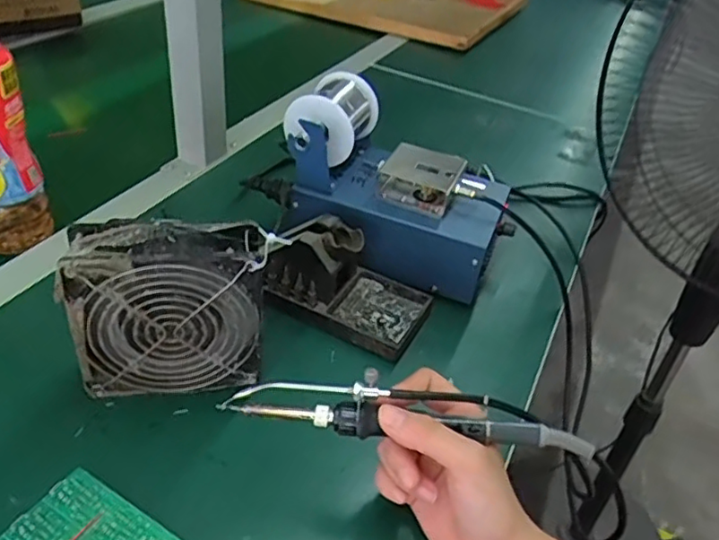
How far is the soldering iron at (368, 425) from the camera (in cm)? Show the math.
Edges: (216, 406), (594, 446)
Real size parallel to the image plane ≈ 21.9 cm
Size in pixels = sqrt((594 - 216)^2 + (446 - 406)^2) = 380 px
Focal length ≈ 620 px
Distance from the camera = focal length * real size / size in pixels = 620 * 21.9 / 380 = 35.7 cm
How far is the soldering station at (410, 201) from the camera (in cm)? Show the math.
Edges: (284, 137), (514, 232)
Real size parallel to the image plane ≈ 22.5 cm
Size in pixels = sqrt((514 - 284)^2 + (232 - 137)^2) = 249 px
Distance from the camera = focal length * real size / size in pixels = 620 * 22.5 / 249 = 56.0 cm
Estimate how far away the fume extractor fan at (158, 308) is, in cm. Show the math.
Edges: (53, 296), (260, 296)
Real size parallel to the image plane ≈ 13.9 cm
Size in pixels = 260 - 53 = 207 px
Distance from the camera = focal length * real size / size in pixels = 620 * 13.9 / 207 = 41.6 cm
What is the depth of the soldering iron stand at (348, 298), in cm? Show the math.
Edges: (271, 254), (418, 331)
Real size parallel to the image plane ≈ 13.6 cm
Size in pixels = sqrt((418 - 271)^2 + (331 - 254)^2) = 166 px
Distance from the camera = focal length * real size / size in pixels = 620 * 13.6 / 166 = 50.8 cm
